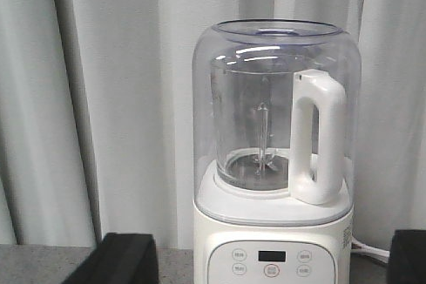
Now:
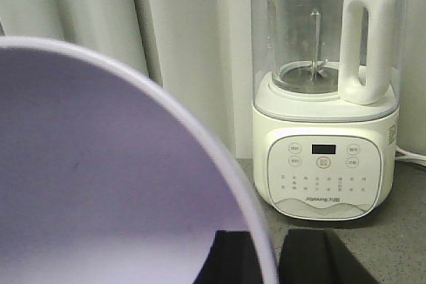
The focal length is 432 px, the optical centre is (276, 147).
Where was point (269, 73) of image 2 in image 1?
[214, 162]
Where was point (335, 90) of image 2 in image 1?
[285, 186]
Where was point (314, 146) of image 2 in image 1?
[261, 253]
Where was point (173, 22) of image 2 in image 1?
[111, 103]
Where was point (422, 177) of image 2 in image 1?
[380, 273]
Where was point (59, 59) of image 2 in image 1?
out of view
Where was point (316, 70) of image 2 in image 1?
[265, 161]
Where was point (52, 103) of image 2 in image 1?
out of view
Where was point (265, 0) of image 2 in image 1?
[209, 90]
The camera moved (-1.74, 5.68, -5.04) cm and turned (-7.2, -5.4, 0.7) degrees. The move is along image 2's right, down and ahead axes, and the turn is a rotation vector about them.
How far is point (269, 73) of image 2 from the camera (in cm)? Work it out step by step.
In image 1: (214, 162)
Lens distortion: small
With the camera's turn undone = (214, 162) rotated by (7.2, 5.4, -0.7) degrees = (255, 108)
Disparity in y = 108 - 73 = 35 px
Pixels from centre = 108 - 147 = -39 px
Depth = (focal length × move down - pixels from centre × move ahead) / disparity = (432 × 5.68 - (-39) × (-5.04)) / 35 = (2453.76 - 196.56) / 35 = 2257.2 / 35 = 64.5 cm
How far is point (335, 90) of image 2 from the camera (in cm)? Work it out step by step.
In image 1: (285, 186)
Lens distortion: small
With the camera's turn undone = (285, 186) rotated by (7.2, 5.4, -0.7) degrees = (326, 131)
Disparity in y = 131 - 90 = 41 px
Pixels from centre = 131 - 147 = -16 px
Depth = (focal length × move down - pixels from centre × move ahead) / disparity = (432 × 5.68 - (-16) × (-5.04)) / 41 = (2453.76 - 80.64) / 41 = 2373.12 / 41 = 57.9 cm
